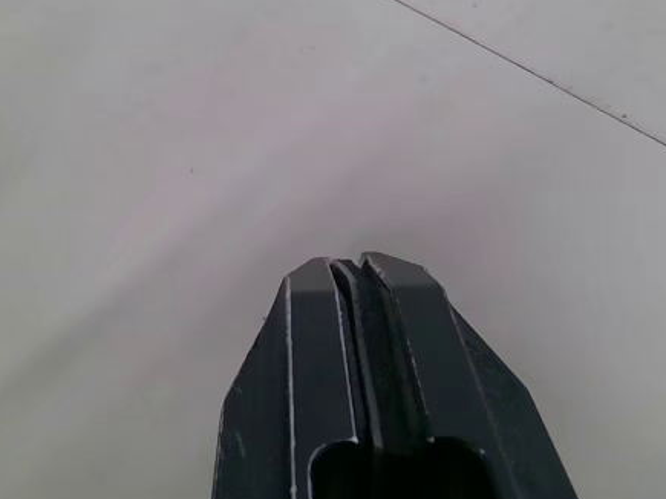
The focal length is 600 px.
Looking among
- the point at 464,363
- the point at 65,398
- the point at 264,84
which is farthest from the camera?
the point at 264,84

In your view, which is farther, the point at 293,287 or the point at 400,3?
the point at 400,3

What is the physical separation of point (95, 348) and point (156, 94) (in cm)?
7.9

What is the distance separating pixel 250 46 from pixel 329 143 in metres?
0.05

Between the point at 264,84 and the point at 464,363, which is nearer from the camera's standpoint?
the point at 464,363

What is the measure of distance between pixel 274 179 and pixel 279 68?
0.142 feet

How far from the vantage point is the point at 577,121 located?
164 millimetres

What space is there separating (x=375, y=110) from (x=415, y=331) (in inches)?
4.29

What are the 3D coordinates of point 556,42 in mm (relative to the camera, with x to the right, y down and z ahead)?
(66, -61, 181)

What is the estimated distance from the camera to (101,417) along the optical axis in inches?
4.71

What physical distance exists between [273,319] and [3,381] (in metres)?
0.09

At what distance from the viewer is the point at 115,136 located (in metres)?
0.16

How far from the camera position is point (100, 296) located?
0.442 feet

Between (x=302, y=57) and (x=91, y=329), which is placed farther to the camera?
(x=302, y=57)

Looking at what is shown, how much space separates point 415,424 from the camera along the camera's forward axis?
2.40 inches

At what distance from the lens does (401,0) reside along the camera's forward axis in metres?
0.19

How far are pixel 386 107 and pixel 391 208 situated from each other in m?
0.04

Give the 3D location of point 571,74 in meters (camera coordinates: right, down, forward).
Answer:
(0.067, -0.049, 0.174)

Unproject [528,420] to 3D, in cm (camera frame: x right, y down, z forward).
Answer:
(2.0, 1.8, 6.3)

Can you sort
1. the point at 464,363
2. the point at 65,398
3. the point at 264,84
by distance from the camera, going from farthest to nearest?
1. the point at 264,84
2. the point at 65,398
3. the point at 464,363

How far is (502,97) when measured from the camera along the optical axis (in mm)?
169

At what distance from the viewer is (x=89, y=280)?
13.7 cm

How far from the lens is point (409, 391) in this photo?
6.3 cm
